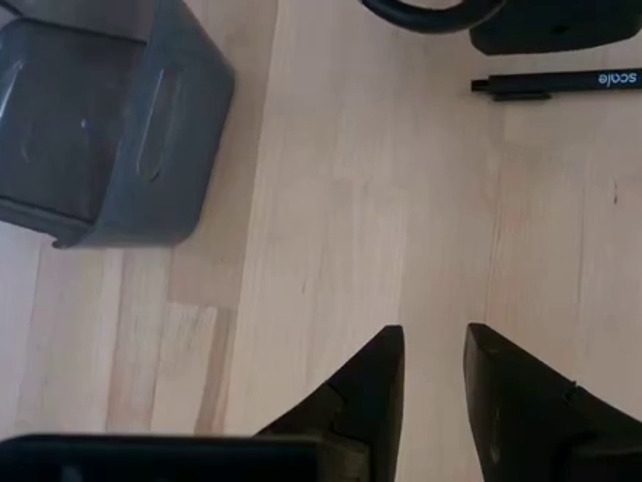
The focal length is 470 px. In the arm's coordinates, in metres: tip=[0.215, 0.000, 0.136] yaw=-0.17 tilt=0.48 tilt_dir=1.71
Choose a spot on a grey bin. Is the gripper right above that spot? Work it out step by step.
Grey bin: at (80, 131)
Where the gripper would land: (451, 330)
Error right in the image ≈ -0.231 m
Error up in the image ≈ 0.124 m
Image right, in the arm's axes = (cos(yaw), sin(yaw)) = (cos(-0.17), sin(-0.17)) = (0.986, -0.169)
Image up, in the arm's axes = (-sin(yaw), cos(yaw)) = (0.169, 0.986)
Move = error right × image right + error up × image up = -0.231 × (0.986, -0.169) + 0.124 × (0.169, 0.986) = (-0.207, 0.161) m
Target = tip + move = (0.215, 0.000) + (-0.207, 0.161) = (0.008, 0.161) m
Distance to move = √((-0.207)² + 0.161²) = 0.262 m
Lined up (within 0.02 m)? 0.262 ≥ 0.02, so no
